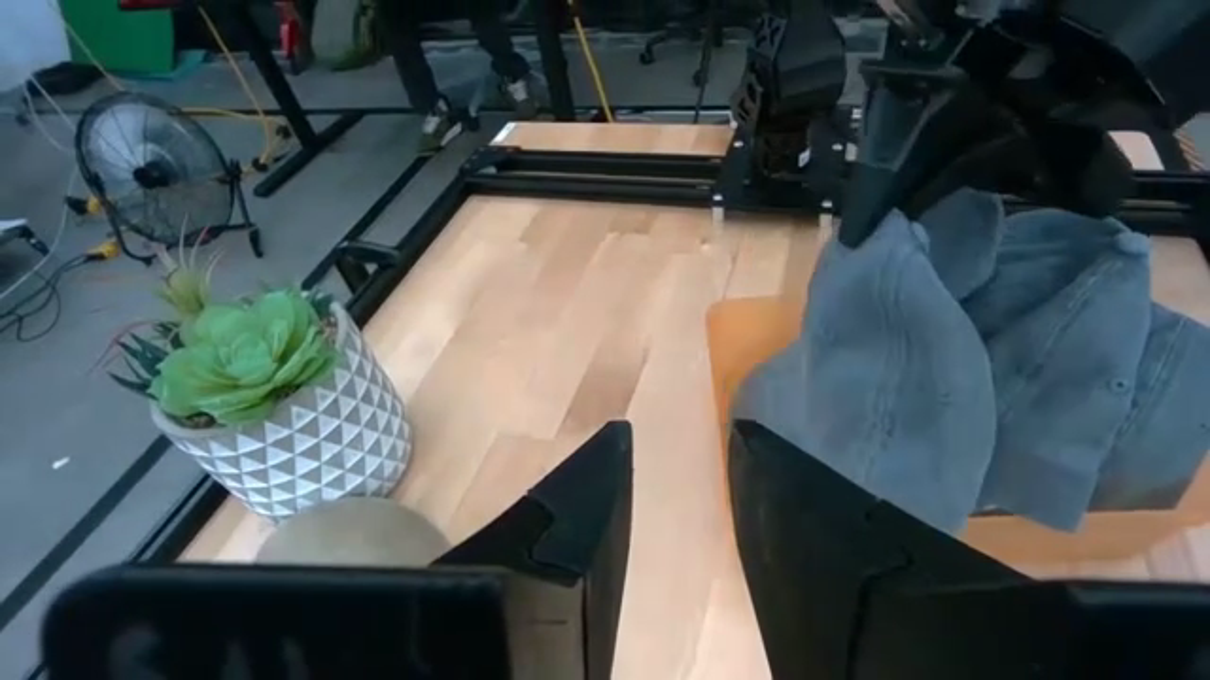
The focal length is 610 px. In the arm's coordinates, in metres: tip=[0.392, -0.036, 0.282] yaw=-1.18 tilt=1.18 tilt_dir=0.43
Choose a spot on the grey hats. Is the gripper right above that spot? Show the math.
Grey hats: at (965, 369)
Going straight down, the gripper lands: below the image
Gap right in the image ≈ 0.135 m
Gap up in the image ≈ 0.124 m
Image right, in the arm's axes = (cos(yaw), sin(yaw)) = (cos(-1.18), sin(-1.18)) = (0.381, -0.925)
Image up, in the arm's axes = (-sin(yaw), cos(yaw)) = (0.925, 0.381)
Move = gap right * image right + gap up * image up = 0.135 * (0.381, -0.925) + 0.124 * (0.925, 0.381) = (0.166, -0.078) m
Target = tip + move = (0.392, -0.036) + (0.166, -0.078) = (0.558, -0.114) m
Distance to move = sqrt(0.166^2 + (-0.078)^2) = 0.183 m
Lined up (within 0.02 m)? 0.183 >= 0.02, so no
